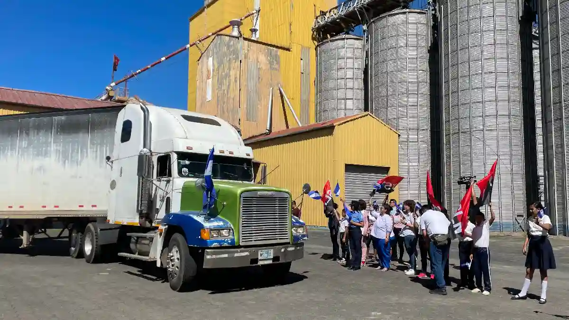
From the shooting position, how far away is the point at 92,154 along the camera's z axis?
44.0ft

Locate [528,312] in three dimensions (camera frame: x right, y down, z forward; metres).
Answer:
(4.10, 2.56, 7.77)

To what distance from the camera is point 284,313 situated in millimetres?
7516

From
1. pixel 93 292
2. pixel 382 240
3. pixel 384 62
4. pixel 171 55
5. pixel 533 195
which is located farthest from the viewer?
pixel 171 55

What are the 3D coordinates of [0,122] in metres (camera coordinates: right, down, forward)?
(-8.70, -1.15, 14.20)

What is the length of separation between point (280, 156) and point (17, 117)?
19387mm

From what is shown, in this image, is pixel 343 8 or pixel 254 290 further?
pixel 343 8

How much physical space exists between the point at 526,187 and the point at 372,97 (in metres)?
12.6

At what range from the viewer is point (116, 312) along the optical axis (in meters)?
7.44

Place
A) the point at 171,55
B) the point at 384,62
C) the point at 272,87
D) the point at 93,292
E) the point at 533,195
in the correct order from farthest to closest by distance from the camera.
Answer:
the point at 171,55
the point at 272,87
the point at 384,62
the point at 533,195
the point at 93,292

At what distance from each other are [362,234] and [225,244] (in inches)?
185

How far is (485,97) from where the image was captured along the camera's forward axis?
2859cm

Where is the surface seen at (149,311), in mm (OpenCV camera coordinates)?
(-2212, 2472, 7566)

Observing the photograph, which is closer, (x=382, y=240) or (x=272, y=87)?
(x=382, y=240)

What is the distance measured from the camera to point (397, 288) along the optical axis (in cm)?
991

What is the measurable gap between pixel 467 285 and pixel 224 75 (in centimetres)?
3426

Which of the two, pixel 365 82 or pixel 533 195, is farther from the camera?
pixel 365 82

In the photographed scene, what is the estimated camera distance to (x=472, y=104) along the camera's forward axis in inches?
1136

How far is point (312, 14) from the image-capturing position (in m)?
46.5

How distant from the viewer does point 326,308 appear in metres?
7.86

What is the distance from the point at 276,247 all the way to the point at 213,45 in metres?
36.0

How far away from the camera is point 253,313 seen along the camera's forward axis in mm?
7500

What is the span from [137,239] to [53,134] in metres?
5.13
